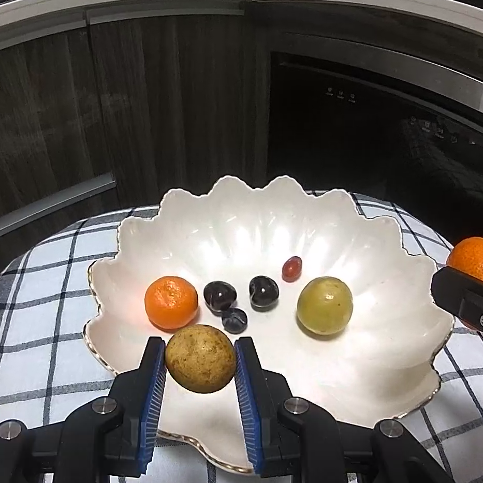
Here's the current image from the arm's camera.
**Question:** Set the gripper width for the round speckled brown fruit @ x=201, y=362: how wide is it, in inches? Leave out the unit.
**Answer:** 1.0

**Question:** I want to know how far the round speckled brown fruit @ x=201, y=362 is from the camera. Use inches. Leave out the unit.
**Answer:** 4.2

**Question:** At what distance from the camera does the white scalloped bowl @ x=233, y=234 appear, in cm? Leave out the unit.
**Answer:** 33.2

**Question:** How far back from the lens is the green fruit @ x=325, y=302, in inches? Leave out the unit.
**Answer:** 9.2

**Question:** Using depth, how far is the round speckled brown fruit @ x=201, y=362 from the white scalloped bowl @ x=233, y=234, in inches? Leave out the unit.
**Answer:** 9.3

